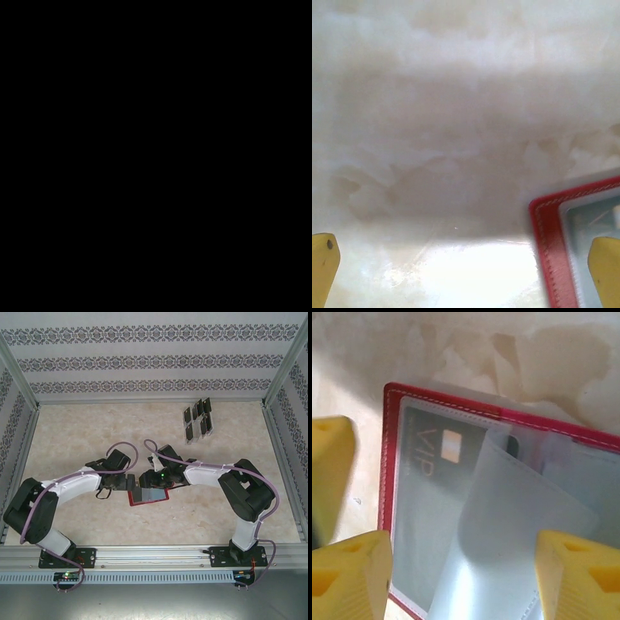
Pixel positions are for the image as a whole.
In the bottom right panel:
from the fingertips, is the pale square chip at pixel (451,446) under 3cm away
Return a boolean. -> false
